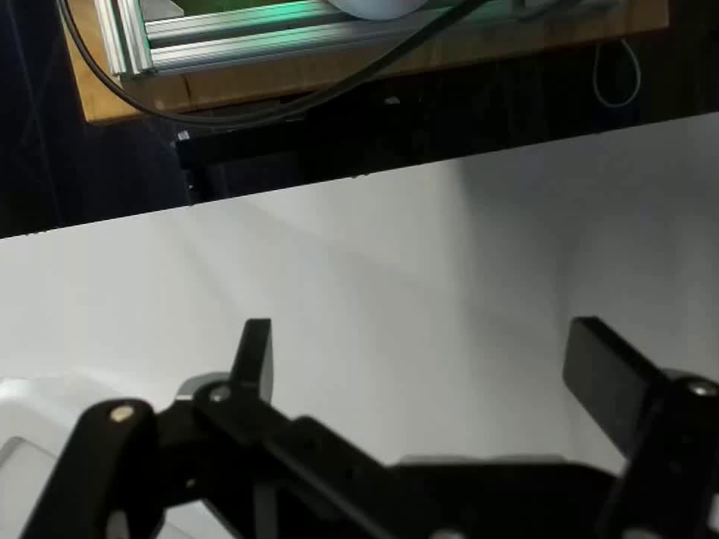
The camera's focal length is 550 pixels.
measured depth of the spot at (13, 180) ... 1.127 m.
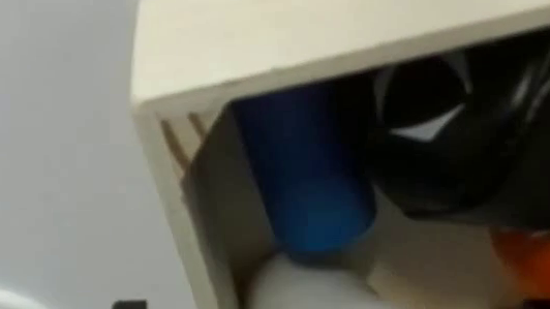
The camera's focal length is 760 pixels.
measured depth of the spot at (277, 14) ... 0.162 m.
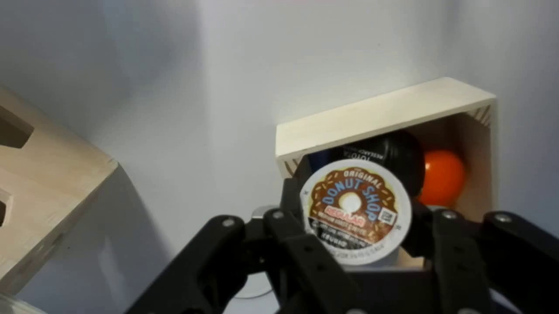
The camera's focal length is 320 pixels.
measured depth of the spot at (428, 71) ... 0.237 m.
